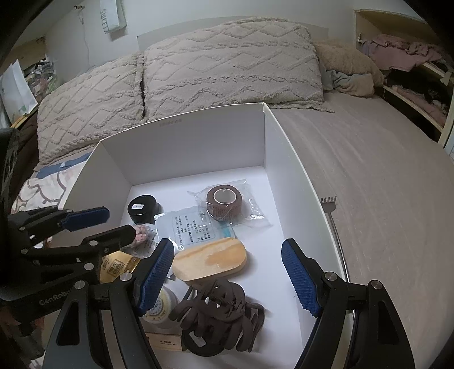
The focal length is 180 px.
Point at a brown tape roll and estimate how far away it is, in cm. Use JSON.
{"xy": [224, 200], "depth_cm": 21.8}
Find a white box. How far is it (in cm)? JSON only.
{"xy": [167, 158], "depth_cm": 26.4}
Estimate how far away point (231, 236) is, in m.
0.213
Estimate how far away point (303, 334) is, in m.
0.124
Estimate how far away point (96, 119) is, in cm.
46.9
